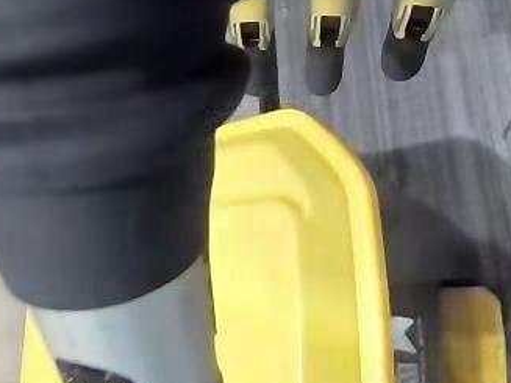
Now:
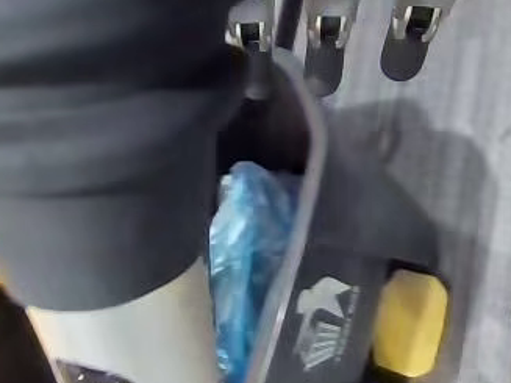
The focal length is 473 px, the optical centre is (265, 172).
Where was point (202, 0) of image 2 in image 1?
on the gripper
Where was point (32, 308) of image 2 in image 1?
on the gripper
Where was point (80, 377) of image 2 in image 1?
on the gripper
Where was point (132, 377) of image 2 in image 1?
on the gripper
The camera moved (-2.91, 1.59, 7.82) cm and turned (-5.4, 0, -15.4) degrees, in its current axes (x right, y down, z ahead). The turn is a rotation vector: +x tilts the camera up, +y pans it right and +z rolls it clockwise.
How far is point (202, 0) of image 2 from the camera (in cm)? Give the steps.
Same point in image 1: it moves with the camera, so can't triangulate
Estimated depth: about 4.9 cm
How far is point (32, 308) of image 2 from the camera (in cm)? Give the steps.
Same point in image 1: it moves with the camera, so can't triangulate
Estimated depth: about 6.0 cm
